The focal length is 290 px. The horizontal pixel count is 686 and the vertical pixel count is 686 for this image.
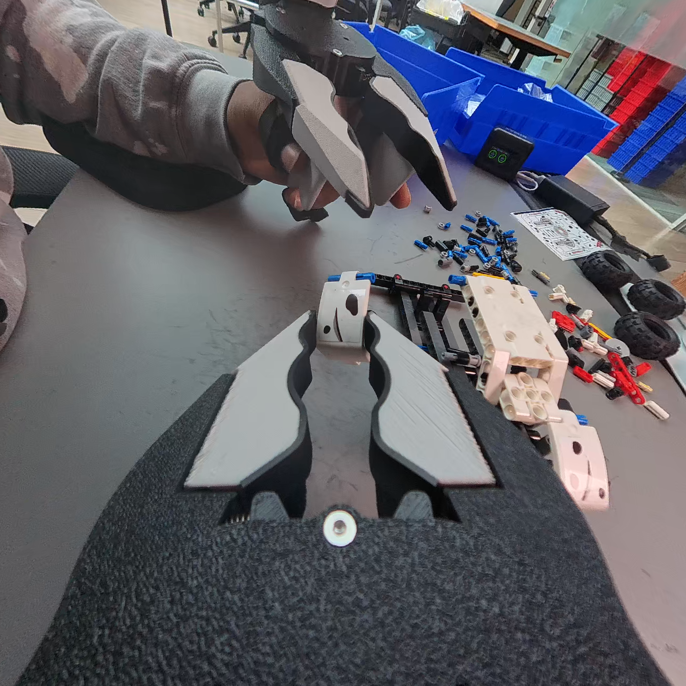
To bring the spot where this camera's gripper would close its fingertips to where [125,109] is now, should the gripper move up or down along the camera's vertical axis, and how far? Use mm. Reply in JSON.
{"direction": "up", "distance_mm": 168}

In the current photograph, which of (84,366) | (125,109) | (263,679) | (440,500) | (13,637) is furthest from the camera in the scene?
(125,109)

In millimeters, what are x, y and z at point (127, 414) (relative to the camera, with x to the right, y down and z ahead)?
(-119, 40, 159)

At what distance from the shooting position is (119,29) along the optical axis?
22.4cm

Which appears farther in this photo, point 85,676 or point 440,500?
point 440,500

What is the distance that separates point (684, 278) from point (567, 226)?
91.52 inches

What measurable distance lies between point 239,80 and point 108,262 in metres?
0.170

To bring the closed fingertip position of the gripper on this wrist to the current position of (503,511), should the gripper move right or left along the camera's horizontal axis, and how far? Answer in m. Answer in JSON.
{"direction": "right", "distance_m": 0.032}

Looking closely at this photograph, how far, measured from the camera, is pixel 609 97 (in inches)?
144.89

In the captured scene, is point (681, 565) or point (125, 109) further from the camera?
point (125, 109)

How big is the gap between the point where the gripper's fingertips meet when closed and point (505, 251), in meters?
0.307

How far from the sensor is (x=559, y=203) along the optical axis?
19.37 inches

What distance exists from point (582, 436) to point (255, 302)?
0.700ft

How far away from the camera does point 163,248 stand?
0.233 metres

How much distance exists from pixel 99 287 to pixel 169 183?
11.8 cm

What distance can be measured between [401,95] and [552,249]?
13.19 inches

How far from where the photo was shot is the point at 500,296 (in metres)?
0.157

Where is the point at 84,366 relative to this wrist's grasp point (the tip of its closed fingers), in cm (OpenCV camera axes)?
(-15.1, 2.8, 1.5)

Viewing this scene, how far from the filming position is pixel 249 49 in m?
2.714

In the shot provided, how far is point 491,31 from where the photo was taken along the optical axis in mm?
2437

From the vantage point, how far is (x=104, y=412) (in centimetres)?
15.7

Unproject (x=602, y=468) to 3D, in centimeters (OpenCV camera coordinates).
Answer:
(11.2, 5.4, 12.4)

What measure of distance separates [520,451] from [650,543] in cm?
22.6

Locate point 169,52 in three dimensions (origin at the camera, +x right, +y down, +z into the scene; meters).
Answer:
(-0.133, -0.222, 0.220)

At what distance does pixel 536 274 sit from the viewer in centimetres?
34.9

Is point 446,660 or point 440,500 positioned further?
point 440,500

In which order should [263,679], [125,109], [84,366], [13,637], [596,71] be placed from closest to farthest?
1. [263,679]
2. [13,637]
3. [84,366]
4. [125,109]
5. [596,71]
